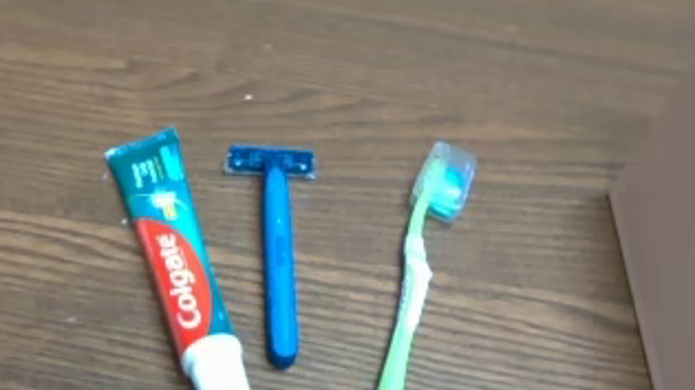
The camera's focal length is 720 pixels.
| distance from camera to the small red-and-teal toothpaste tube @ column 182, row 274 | 10.2 inches |
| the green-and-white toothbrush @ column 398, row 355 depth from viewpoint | 10.6 inches |
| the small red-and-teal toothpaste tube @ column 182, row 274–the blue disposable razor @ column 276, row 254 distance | 1.8 inches |
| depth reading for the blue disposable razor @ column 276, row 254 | 11.4 inches |
